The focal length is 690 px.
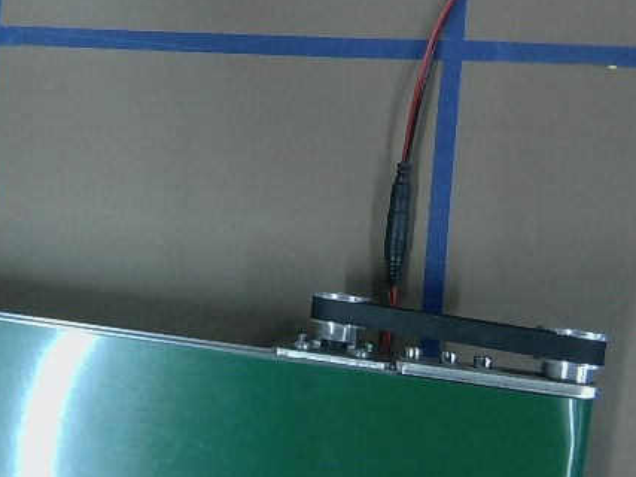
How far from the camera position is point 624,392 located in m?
0.345

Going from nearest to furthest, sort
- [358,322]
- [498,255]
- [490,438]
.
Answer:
[490,438] < [358,322] < [498,255]

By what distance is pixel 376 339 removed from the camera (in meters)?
0.347

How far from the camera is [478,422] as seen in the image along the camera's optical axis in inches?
11.01

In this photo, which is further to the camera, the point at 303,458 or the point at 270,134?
the point at 270,134

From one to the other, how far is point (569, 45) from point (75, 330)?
0.892ft

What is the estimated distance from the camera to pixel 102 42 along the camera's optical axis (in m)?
0.363

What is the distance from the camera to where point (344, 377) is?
0.283m

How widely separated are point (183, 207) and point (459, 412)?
0.172m

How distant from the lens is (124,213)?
35.9 centimetres

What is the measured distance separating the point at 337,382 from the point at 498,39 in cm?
19.1

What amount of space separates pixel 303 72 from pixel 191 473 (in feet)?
0.667

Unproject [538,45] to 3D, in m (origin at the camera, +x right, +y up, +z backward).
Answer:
(0.108, 0.095, -0.353)

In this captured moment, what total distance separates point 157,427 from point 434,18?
0.238m

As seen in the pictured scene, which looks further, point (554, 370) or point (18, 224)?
point (18, 224)

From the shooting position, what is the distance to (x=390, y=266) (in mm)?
344

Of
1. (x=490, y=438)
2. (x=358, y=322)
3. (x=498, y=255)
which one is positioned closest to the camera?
(x=490, y=438)

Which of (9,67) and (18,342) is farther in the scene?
(9,67)

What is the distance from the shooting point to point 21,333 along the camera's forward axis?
0.292m

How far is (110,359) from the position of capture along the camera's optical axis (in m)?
0.290

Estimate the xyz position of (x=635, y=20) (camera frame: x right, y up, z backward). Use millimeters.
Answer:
(154, 106, -352)

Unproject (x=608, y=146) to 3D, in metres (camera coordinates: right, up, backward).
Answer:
(0.142, 0.045, -0.350)

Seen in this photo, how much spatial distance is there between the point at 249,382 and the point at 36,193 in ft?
0.544
